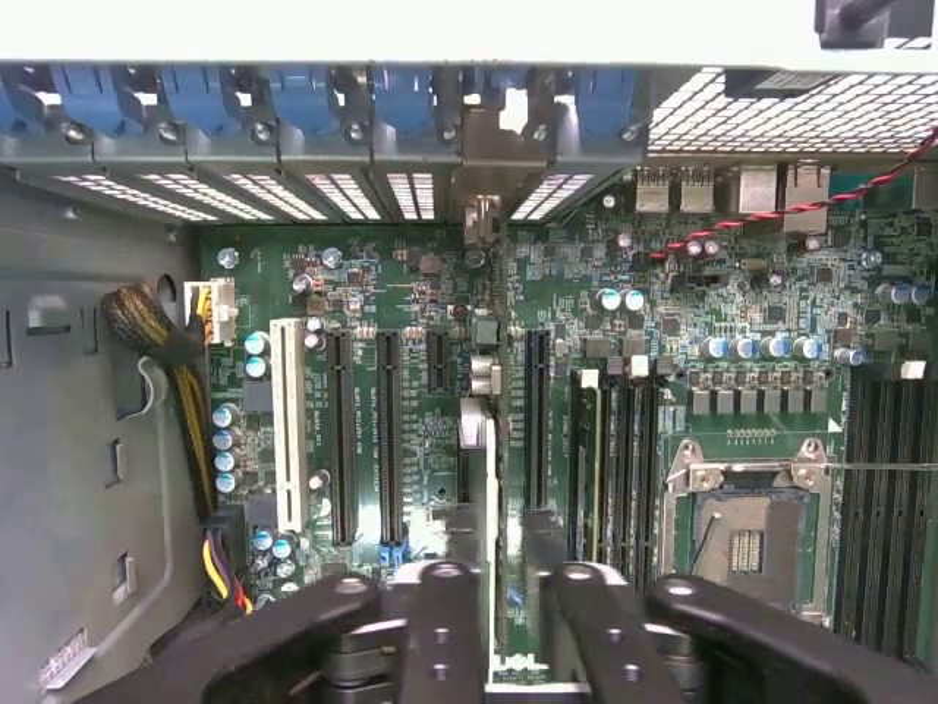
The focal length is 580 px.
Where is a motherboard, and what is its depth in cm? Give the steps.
Location: (669, 399)
Edge pixels: (215, 468), (854, 407)
Size in pixels = sqrt((854 - 215)^2 + (468 - 407)^2) = 642 px
Physical size ≈ 27.5 cm
Depth = focal length * physical size / size in pixels = 580 * 27.5 / 642 = 24.8 cm
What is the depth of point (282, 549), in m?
0.240
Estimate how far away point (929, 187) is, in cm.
21.9
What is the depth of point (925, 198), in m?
0.220
